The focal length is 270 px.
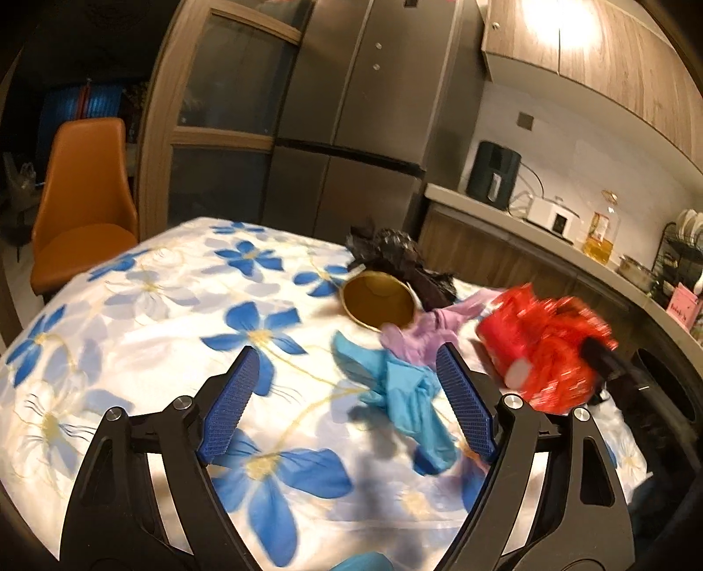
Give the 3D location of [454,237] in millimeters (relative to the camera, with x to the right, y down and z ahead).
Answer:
(382, -152, 902)

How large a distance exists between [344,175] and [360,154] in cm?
9.7

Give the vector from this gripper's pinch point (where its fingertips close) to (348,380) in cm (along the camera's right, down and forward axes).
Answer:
(0.0, 4.5, 7.3)

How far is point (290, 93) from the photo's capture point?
0.978 metres

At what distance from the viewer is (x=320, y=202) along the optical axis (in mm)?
1023

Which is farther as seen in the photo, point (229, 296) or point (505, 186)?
point (505, 186)

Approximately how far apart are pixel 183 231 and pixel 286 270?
0.221 m

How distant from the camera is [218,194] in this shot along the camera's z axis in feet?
3.498

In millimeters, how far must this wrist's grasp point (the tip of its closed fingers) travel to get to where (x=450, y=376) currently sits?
53

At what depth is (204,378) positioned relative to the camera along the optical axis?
0.520 feet

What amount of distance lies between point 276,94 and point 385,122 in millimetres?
650

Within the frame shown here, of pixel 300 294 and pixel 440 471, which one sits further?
pixel 300 294

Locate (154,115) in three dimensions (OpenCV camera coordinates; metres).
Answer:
(-0.687, -0.583, 0.626)

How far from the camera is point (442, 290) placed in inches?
10.40

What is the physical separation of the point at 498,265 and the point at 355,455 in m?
0.881

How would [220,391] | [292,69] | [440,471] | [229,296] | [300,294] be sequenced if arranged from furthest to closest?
[292,69], [300,294], [229,296], [440,471], [220,391]

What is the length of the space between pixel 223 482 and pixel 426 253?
0.974m

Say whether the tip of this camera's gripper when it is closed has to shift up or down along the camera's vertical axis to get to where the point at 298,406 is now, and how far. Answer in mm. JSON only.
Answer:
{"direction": "down", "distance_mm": 51}

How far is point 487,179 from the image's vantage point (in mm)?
1002

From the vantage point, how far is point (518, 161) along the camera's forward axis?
0.979 meters

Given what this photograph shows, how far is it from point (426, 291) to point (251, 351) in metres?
0.195

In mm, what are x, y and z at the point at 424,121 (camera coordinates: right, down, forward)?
(244, -505, 725)

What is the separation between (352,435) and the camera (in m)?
0.156

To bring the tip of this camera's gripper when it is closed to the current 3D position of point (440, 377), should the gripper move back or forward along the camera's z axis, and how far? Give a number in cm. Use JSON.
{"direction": "back", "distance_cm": 2.1}

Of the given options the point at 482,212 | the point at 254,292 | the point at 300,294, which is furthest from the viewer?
the point at 482,212

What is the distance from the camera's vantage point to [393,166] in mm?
829

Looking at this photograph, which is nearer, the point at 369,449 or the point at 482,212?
the point at 369,449
